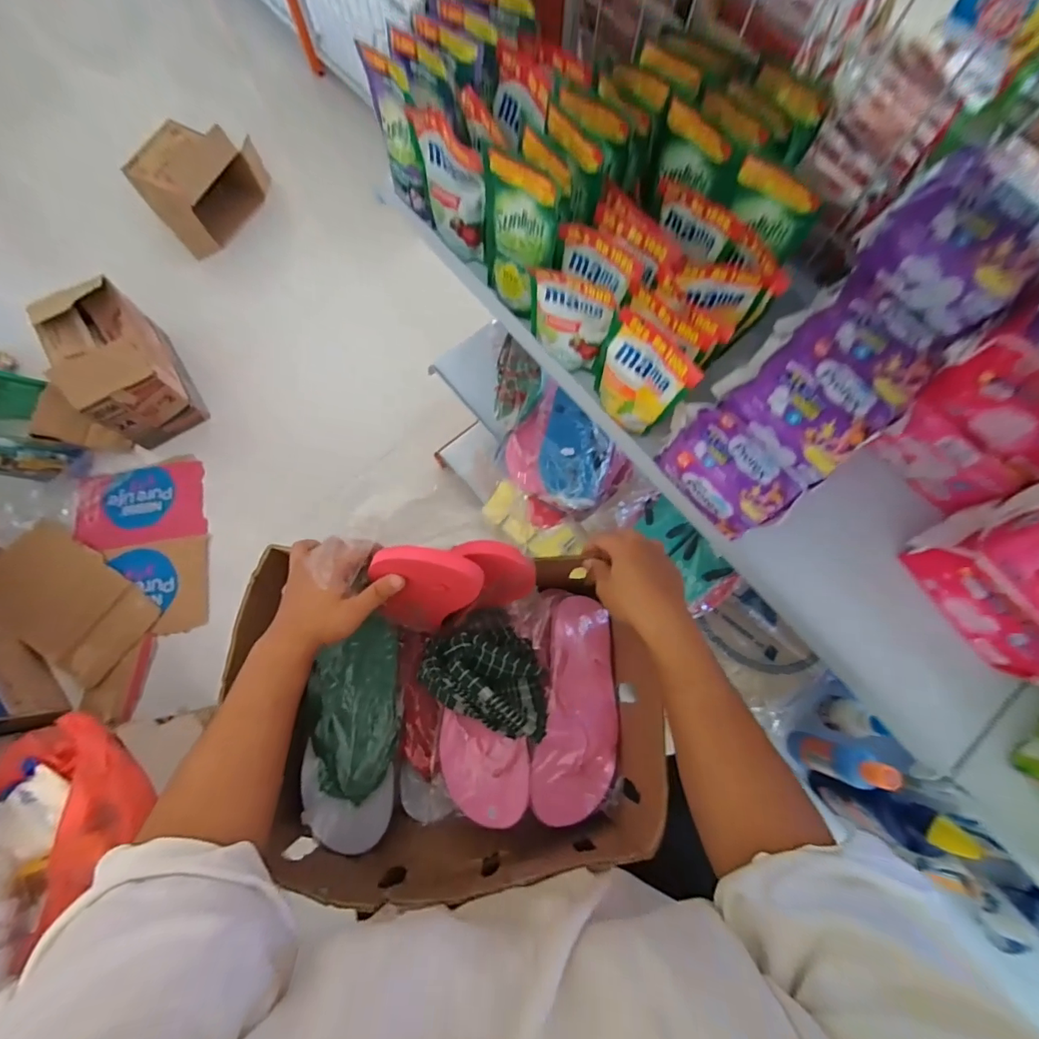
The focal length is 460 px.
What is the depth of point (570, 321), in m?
0.44
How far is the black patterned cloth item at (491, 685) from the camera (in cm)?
51.5
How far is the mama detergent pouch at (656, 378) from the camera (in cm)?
43.6
